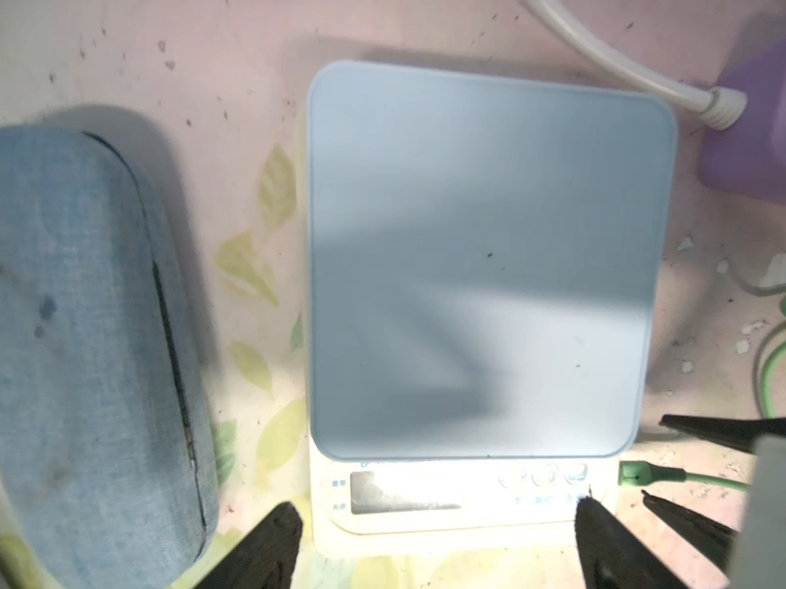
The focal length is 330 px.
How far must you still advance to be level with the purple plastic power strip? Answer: In the pointing direction, the distance still to close between the jaws and the purple plastic power strip is 8.0 cm.
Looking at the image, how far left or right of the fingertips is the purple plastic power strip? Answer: The horizontal offset in the image from the tool tip to the purple plastic power strip is 12.6 cm to the right.
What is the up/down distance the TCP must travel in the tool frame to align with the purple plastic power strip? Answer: For the arm to point straight at the purple plastic power strip, its up/down shift in the gripper's own frame is 8.1 cm up.
